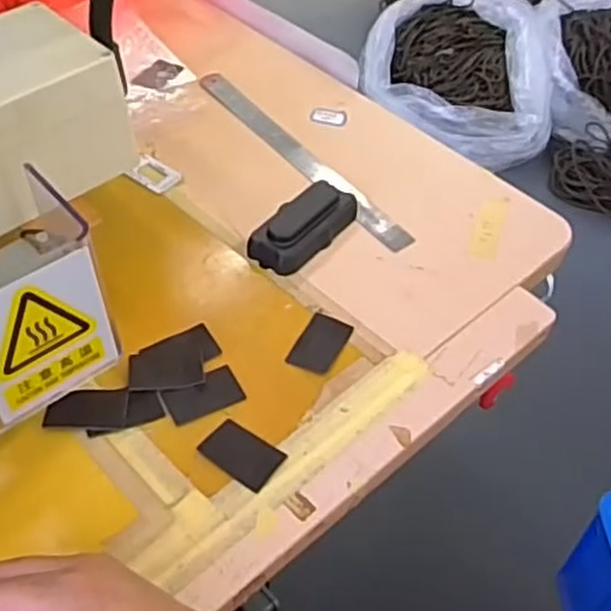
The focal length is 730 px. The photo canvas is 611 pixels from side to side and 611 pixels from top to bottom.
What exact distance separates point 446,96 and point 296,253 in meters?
1.52

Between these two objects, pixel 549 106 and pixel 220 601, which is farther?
pixel 549 106

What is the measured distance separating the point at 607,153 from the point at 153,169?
64.26 inches

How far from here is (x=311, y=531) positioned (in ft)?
1.55

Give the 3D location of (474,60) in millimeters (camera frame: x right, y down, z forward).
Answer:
(469, -676, 2041)

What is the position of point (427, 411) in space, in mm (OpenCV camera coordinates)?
(90, 79, 532)

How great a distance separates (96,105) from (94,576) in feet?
1.02

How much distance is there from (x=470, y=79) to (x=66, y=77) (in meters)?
1.71

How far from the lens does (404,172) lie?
724 millimetres

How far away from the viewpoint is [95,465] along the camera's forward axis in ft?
1.59

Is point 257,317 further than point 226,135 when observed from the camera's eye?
No

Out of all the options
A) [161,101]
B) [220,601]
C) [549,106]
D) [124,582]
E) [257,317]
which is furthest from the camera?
[549,106]

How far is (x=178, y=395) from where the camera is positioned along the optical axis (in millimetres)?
530

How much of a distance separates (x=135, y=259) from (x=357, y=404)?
0.23 m

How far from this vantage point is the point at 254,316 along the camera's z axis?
1.911 feet

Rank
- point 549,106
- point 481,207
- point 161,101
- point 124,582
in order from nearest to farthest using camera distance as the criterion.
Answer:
point 124,582, point 481,207, point 161,101, point 549,106

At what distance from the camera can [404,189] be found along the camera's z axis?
27.64 inches

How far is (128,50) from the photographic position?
82.4cm

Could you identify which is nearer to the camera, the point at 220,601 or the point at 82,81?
the point at 220,601

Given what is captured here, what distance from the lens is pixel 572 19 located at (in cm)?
207.4

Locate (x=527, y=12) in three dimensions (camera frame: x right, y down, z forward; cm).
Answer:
(62.0, -81.8, 206.3)

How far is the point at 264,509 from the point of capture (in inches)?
18.64

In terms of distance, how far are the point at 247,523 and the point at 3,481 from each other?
16.4cm
